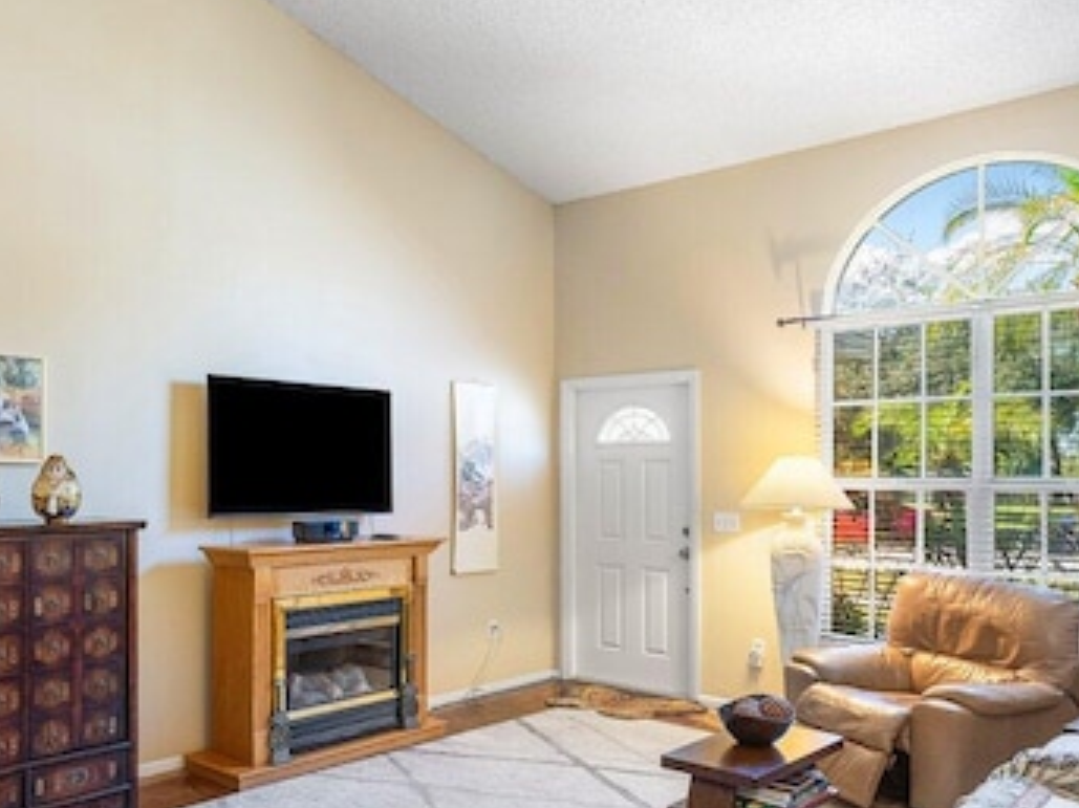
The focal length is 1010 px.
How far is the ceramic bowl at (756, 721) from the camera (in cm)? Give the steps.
Endpoints: (718, 719), (795, 719)
Actual span ≈ 25.0 cm
Span in the image = 795 - 718 = 77 px
Distance from the camera = focal length × actual span / span in the image = 1010 × 25.0 / 77 = 327.9 cm
